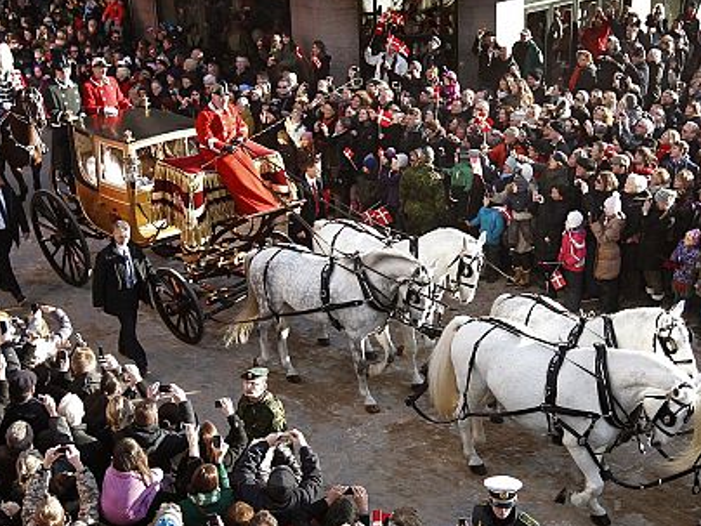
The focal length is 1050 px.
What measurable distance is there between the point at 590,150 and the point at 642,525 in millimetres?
5846

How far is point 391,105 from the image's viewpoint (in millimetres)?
16053

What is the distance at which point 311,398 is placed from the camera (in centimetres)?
1118

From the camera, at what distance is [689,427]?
323 inches

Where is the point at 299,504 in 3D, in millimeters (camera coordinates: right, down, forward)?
(-336, 1592, 6945)

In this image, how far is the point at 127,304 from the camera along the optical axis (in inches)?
439

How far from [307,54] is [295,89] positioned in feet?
10.5

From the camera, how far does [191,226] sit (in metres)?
12.5

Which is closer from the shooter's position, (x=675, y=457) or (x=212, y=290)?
(x=675, y=457)

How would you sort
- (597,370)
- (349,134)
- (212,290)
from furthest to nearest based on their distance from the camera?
(349,134) → (212,290) → (597,370)

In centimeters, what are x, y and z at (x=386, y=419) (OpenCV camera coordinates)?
(36, 158, 1061)

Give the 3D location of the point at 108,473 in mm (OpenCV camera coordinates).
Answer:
(-1598, 1393, 7068)

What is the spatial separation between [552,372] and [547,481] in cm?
133

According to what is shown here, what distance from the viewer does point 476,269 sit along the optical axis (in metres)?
10.9

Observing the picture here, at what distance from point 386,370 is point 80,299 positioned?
4.53m

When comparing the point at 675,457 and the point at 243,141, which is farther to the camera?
the point at 243,141

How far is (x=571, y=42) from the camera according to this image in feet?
72.8

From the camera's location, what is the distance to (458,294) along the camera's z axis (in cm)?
1083

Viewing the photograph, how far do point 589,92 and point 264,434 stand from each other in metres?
11.0

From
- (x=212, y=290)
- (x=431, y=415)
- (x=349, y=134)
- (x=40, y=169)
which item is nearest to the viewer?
(x=431, y=415)

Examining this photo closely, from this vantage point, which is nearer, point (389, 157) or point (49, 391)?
point (49, 391)

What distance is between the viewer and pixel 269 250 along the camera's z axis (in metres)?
11.5

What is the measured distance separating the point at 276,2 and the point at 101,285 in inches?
489
